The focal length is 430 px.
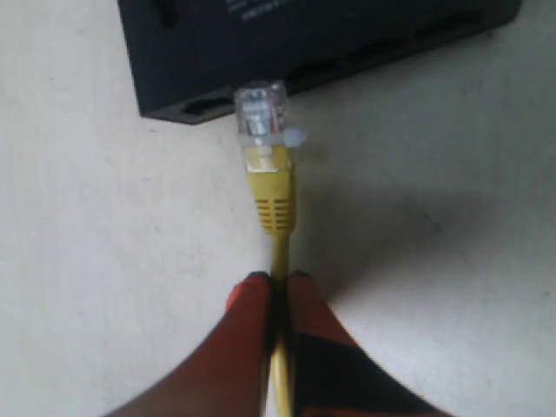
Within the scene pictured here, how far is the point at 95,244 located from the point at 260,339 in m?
0.090

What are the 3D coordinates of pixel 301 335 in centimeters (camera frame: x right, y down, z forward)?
(0.5, 2.8, 8.3)

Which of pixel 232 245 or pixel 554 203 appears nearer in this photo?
pixel 554 203

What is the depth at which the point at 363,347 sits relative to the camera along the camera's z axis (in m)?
0.121

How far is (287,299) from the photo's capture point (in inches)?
3.90

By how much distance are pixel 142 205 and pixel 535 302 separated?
0.114 metres

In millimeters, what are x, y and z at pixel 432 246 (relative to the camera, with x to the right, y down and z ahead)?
(40, 15, 110)

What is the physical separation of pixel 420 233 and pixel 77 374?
0.137 m

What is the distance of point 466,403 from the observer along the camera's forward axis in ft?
0.375

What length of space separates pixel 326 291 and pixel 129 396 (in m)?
0.088

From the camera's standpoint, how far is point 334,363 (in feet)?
0.243

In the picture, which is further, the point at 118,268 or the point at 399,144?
the point at 118,268

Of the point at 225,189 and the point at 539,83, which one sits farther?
the point at 225,189

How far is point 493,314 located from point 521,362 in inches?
0.54

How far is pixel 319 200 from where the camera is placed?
118 mm

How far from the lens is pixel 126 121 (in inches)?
5.36

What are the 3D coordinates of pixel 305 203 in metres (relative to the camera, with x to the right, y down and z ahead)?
(0.008, 0.004, 0.120)

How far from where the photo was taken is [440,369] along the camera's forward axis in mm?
115

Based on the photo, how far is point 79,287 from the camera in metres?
0.155

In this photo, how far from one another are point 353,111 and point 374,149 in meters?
0.011

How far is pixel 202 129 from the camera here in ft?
0.418
